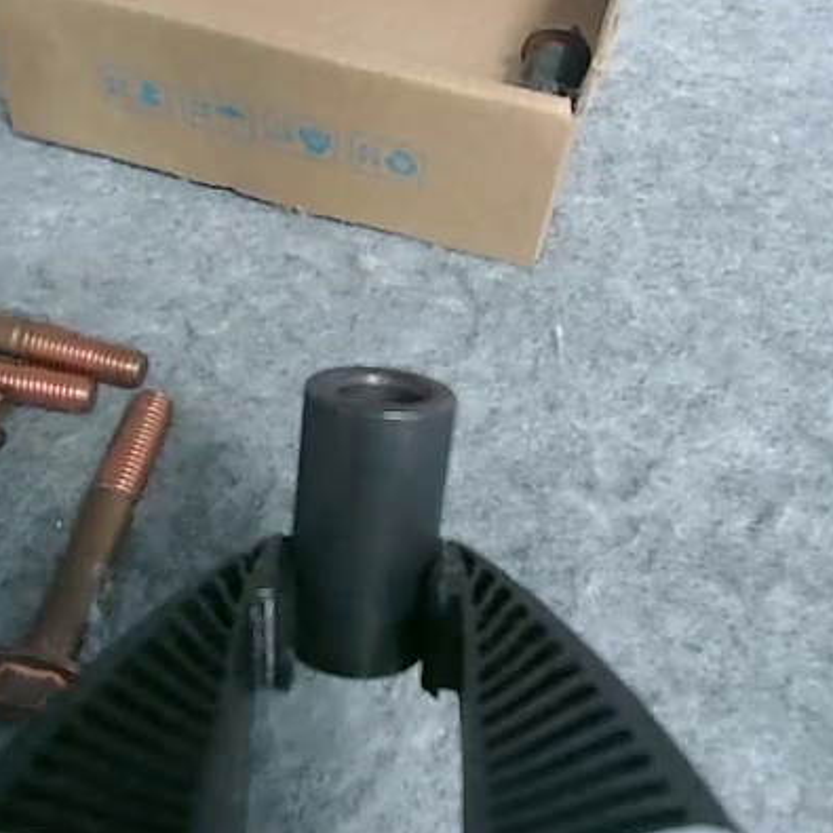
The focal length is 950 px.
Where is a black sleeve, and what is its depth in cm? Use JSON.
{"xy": [376, 490], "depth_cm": 10.5}
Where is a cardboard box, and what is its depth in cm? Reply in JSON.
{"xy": [279, 110], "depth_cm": 22.8}
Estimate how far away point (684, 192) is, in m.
0.27
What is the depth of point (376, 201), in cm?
24.4
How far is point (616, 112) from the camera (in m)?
0.29
